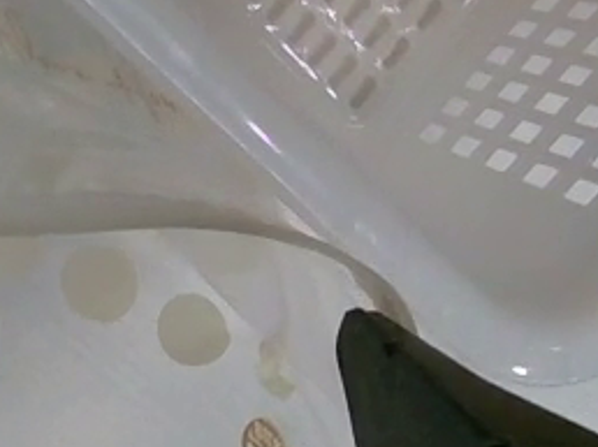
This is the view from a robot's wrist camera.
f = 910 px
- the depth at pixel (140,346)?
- Close to 274 mm.
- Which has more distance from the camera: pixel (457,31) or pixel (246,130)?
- Pixel (457,31), I'd say.
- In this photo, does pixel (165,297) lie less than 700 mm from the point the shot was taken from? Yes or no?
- Yes
